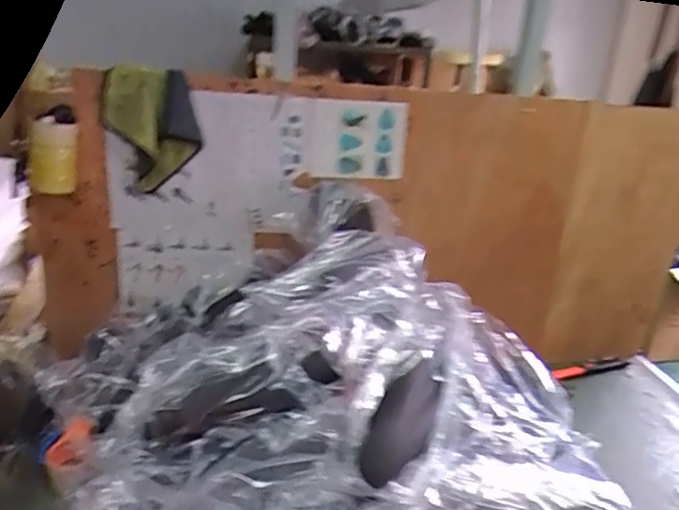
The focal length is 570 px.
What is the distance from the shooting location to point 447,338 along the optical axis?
0.610 m

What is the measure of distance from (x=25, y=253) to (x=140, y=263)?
64.1 centimetres

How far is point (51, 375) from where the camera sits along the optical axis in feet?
3.556

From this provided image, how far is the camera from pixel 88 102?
114.2cm

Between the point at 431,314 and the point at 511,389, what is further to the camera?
the point at 511,389

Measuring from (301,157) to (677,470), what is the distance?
39.83 inches

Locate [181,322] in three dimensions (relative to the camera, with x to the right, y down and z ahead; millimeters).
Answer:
(-307, 130, 1107)

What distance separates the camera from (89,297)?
1.257 metres

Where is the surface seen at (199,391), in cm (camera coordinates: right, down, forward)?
(-20.1, 19.5, 81.4)

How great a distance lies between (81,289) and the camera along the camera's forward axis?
125.8 centimetres

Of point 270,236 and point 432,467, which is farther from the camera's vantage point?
point 270,236

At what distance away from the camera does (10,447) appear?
1.058 metres

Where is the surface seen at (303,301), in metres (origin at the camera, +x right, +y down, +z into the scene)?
(-0.052, 0.066, 0.812)

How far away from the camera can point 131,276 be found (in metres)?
1.240

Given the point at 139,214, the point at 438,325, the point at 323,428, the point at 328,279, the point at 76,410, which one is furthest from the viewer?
the point at 139,214

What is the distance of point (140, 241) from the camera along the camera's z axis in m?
1.197

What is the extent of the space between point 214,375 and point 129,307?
53.9cm

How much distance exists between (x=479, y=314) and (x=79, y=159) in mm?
857

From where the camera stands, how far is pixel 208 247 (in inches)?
48.14

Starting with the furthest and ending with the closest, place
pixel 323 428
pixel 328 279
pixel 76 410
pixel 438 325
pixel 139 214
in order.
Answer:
pixel 139 214 > pixel 76 410 > pixel 328 279 > pixel 323 428 > pixel 438 325

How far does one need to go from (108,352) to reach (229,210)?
37.1 cm

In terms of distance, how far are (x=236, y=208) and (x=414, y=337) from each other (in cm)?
68.4

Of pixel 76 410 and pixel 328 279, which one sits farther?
pixel 76 410
